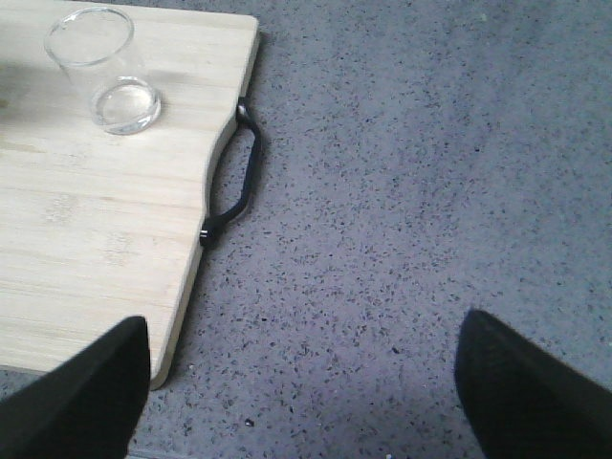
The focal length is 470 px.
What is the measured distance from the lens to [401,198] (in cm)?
30.0

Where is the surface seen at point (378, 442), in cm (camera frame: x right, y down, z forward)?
(3.3, 10.8, 22.9)

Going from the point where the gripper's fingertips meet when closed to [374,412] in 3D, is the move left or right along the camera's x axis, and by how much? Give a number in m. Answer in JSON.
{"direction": "right", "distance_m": 0.032}

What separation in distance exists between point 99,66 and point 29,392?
0.223 meters

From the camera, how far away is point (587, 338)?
0.832ft

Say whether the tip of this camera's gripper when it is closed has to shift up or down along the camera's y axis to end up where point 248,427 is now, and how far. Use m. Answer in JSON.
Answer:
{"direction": "down", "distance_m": 0.070}

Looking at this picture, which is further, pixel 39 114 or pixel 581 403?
pixel 39 114

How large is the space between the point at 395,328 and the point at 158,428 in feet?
0.429

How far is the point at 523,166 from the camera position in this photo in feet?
1.023

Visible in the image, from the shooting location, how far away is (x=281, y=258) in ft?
0.913

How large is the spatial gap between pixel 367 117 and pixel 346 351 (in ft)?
0.552

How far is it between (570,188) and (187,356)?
255 mm

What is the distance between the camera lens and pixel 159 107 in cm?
31.6

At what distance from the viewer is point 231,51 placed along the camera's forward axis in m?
0.344

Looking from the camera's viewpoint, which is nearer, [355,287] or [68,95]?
[355,287]

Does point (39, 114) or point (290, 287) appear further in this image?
point (39, 114)

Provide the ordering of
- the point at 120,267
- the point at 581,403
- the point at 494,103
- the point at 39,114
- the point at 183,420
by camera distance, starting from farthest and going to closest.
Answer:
the point at 494,103 → the point at 39,114 → the point at 120,267 → the point at 183,420 → the point at 581,403

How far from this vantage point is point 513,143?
32.2 centimetres

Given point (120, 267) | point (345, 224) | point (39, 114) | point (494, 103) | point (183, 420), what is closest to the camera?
point (183, 420)

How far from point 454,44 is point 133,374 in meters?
0.355

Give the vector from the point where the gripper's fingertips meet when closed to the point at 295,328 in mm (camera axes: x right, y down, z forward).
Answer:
(-9, 28, 139)

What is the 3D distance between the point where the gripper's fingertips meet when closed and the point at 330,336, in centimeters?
14.1

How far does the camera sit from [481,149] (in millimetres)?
319

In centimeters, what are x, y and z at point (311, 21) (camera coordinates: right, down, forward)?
(0.1, -16.3, 38.8)

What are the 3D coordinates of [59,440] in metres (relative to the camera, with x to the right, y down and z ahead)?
(-0.039, 0.035, 0.075)

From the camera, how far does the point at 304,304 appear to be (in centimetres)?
26.4

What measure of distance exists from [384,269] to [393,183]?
0.205 ft
